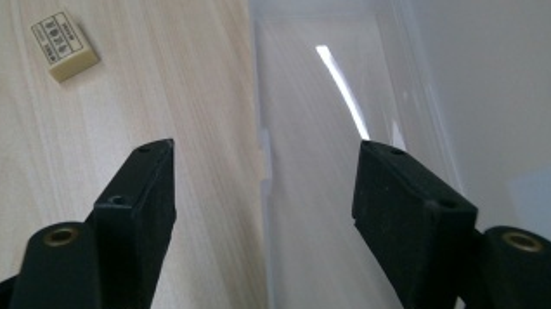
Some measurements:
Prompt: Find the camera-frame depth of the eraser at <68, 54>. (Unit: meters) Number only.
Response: 0.181

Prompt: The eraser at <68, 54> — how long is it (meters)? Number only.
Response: 0.032

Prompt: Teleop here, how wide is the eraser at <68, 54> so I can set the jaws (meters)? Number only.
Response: 0.020

